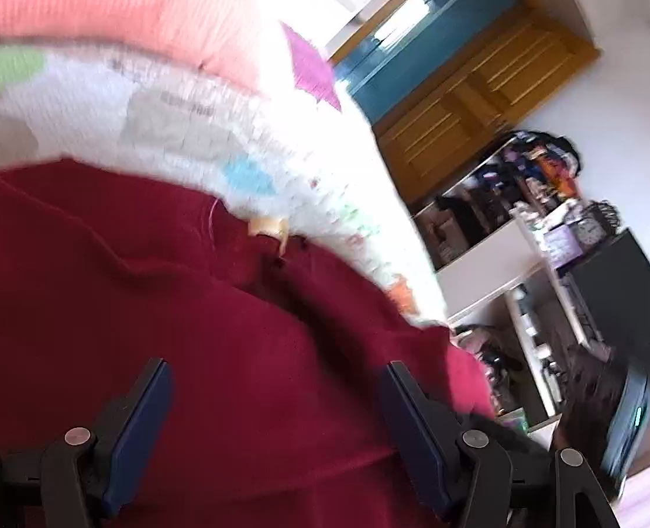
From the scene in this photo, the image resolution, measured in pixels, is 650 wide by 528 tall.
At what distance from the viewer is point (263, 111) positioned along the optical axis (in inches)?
16.41

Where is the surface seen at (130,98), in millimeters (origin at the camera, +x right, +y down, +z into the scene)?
(-158, -143, 249)

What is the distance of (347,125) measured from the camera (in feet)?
2.111

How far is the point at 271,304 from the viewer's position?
0.734 feet

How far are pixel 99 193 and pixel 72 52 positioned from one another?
18.4cm

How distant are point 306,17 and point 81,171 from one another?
6.155 feet

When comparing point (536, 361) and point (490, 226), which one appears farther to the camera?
point (490, 226)

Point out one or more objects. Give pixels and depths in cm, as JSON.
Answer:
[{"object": "maroon garment", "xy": [174, 341], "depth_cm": 16.0}, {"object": "heart-print quilt", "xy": [174, 126], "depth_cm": 27.2}]

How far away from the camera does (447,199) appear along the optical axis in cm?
219.1

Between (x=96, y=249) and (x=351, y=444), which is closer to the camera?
(x=96, y=249)

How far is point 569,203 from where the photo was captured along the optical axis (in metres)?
1.587

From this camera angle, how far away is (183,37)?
11.67 inches

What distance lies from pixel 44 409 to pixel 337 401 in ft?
0.555

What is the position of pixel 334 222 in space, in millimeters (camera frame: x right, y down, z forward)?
(11, -43, 373)

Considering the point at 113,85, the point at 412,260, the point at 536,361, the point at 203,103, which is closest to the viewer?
the point at 113,85

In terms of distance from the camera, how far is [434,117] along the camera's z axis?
260.3 centimetres

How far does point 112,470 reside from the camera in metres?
0.057

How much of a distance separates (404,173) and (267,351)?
2647mm
